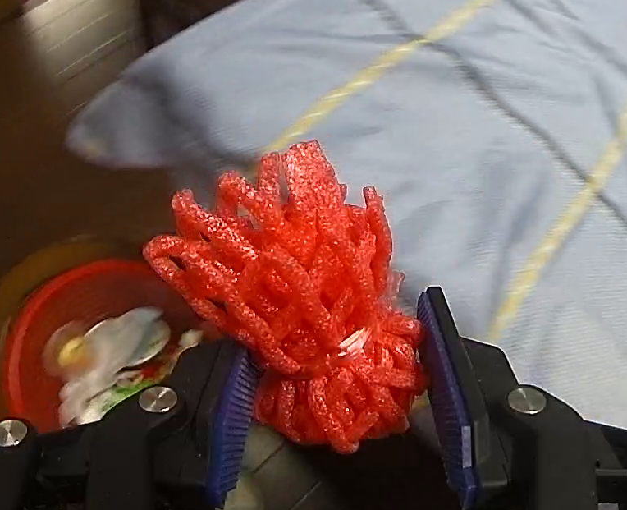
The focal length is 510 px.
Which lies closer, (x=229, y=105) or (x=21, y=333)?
(x=229, y=105)

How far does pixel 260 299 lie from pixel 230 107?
7.75 inches

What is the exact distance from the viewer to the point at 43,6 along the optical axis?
1281 millimetres

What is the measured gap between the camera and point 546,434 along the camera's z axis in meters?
0.068

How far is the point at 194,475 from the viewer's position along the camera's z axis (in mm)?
69

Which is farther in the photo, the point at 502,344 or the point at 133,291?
the point at 133,291

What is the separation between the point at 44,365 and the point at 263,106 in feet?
1.124

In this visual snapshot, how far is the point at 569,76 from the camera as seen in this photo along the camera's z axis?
335 millimetres

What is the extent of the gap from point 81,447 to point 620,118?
397 mm

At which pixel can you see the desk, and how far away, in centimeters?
[504,110], 31.1 centimeters

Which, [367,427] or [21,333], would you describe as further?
[21,333]

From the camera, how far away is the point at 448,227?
0.266 metres

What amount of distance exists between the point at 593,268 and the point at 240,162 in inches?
8.65

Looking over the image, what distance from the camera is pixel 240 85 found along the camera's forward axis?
0.277 metres

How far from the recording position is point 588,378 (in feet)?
0.815

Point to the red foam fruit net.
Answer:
(290, 283)

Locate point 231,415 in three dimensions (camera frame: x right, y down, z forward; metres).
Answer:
(-0.014, 0.028, 0.084)

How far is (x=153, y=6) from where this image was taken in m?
0.938

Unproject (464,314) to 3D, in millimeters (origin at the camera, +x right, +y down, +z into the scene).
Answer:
(75, 31, 247)
